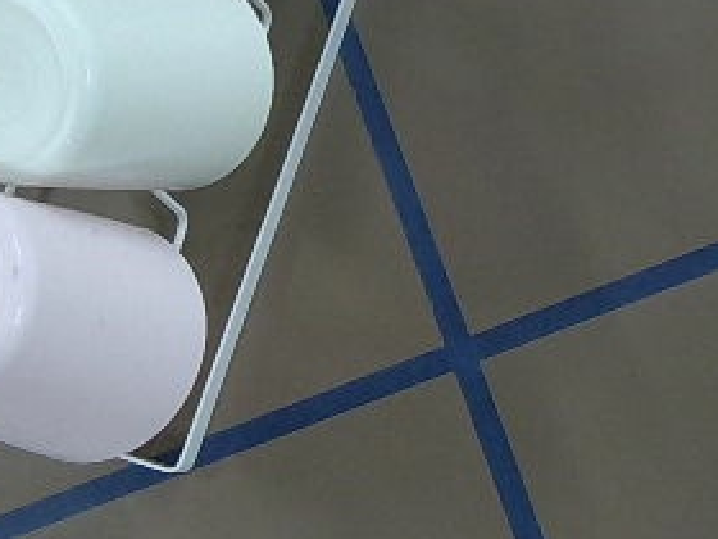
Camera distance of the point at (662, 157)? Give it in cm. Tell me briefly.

The point at (662, 157) is at a depth of 44.7 cm.

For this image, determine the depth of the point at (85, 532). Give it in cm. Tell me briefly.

The range from the camera to the point at (85, 532) is 46.6 cm.

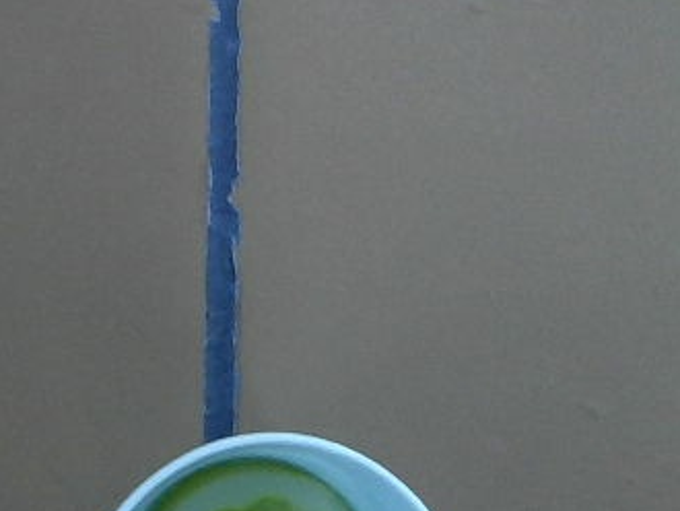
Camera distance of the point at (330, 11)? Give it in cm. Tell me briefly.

The point at (330, 11) is at a depth of 29.3 cm.

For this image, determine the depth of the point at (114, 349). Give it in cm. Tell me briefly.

The range from the camera to the point at (114, 349) is 26.8 cm.

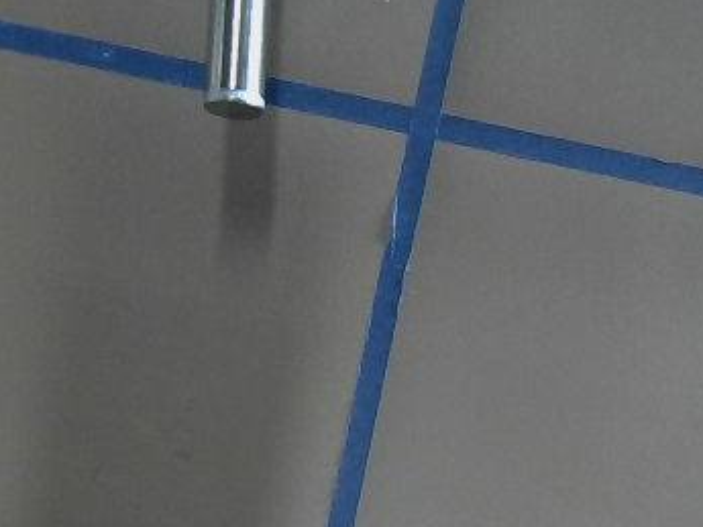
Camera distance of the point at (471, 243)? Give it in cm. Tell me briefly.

The point at (471, 243) is at a depth of 34.7 cm.

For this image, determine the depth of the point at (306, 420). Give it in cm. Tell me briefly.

The range from the camera to the point at (306, 420) is 34.9 cm.

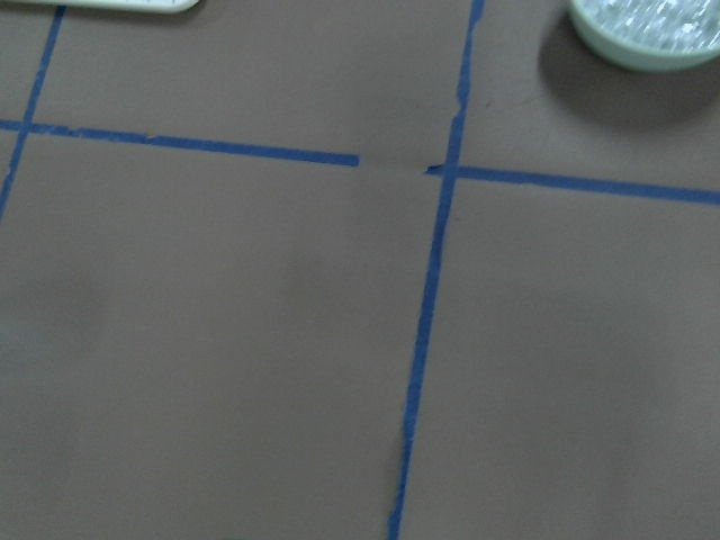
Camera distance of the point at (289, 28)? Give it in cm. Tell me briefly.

The point at (289, 28) is at a depth of 45.1 cm.

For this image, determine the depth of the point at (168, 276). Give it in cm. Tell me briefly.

The range from the camera to the point at (168, 276) is 42.4 cm.

